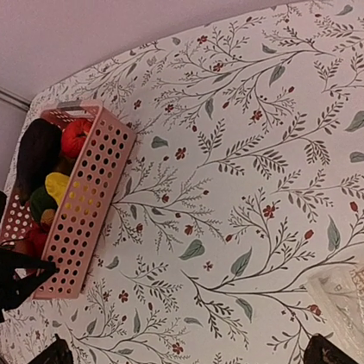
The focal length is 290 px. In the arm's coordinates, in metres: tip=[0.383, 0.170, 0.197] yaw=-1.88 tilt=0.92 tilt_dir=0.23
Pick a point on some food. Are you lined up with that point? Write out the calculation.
Food: at (48, 185)
Where the gripper would land if it went straight down: (303, 313)
Offset right in the image: about -0.292 m
Offset up in the image: about 0.168 m
Image right, in the arm's axes = (cos(yaw), sin(yaw)) = (cos(-1.88), sin(-1.88)) = (-0.304, -0.953)
Image up, in the arm's axes = (-sin(yaw), cos(yaw)) = (0.953, -0.304)
Move = offset right * image right + offset up * image up = -0.292 * (-0.304, -0.953) + 0.168 * (0.953, -0.304) = (0.249, 0.227) m
Target = tip + move = (0.383, 0.170) + (0.249, 0.227) = (0.632, 0.397) m
Distance to move = sqrt(0.249^2 + 0.227^2) = 0.337 m
Lined up (within 0.02 m)? 0.337 >= 0.02, so no
